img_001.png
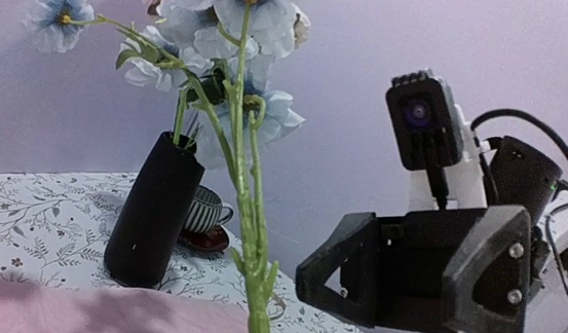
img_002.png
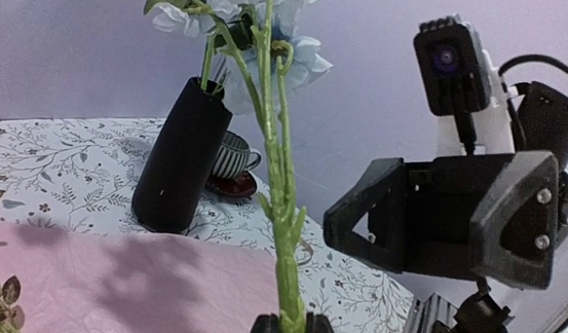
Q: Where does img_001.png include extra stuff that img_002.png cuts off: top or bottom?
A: Top
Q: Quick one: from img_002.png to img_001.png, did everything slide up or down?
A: Down
